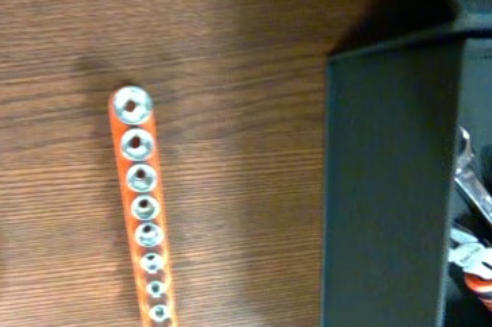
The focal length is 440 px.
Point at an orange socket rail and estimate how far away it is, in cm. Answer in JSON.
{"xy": [130, 107], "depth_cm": 18.5}
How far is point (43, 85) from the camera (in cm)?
19.3
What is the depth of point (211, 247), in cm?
22.3
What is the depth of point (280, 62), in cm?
20.9
